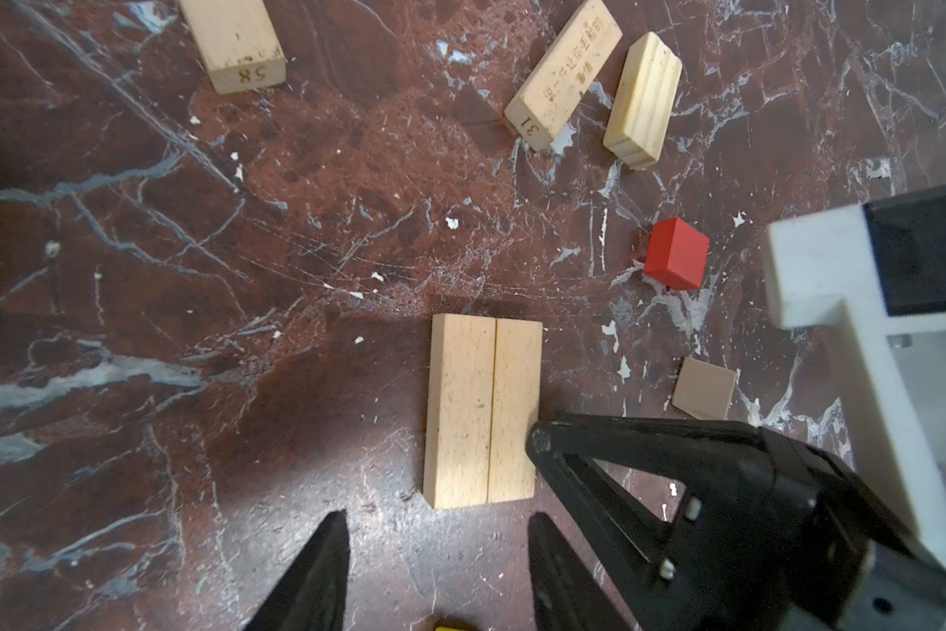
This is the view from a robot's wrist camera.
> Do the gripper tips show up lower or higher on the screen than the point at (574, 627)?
higher
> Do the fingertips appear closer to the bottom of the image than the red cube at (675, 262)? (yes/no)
yes
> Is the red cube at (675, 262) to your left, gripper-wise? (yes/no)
no
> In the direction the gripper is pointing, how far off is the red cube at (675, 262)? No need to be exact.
roughly 14 cm
